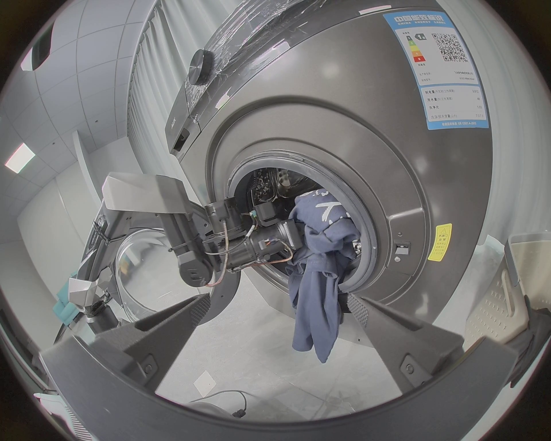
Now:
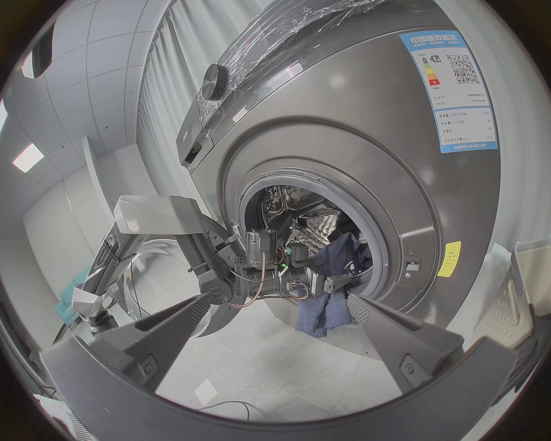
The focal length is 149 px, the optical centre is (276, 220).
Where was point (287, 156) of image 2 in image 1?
[273, 138]
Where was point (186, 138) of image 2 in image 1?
[174, 125]
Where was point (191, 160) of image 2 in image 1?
[180, 147]
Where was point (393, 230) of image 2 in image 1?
[381, 212]
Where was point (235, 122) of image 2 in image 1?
[221, 106]
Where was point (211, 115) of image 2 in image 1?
[198, 100]
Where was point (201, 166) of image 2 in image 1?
[189, 153]
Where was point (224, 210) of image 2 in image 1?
[213, 198]
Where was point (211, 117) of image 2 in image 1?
[197, 102]
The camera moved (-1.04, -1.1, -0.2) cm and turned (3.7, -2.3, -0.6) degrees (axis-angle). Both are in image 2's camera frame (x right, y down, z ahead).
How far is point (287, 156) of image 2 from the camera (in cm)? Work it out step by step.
In image 1: (273, 138)
Lens distortion: too large to triangulate
Depth ≈ 19.3 cm
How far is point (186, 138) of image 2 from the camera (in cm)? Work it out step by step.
In image 1: (174, 125)
Lens distortion: too large to triangulate
Depth ≈ 30.2 cm
